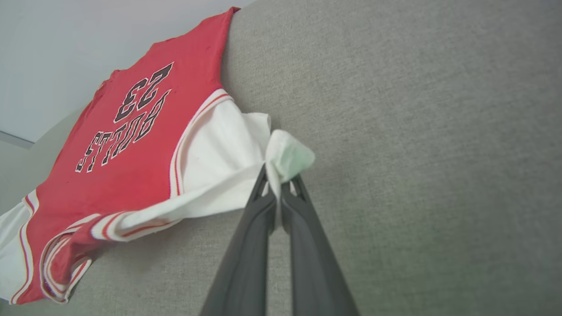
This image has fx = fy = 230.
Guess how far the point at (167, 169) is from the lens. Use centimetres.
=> ~18.5 cm.
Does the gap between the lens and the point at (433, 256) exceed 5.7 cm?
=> Yes.
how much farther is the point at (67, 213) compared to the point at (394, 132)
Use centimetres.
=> ~9.3 cm.
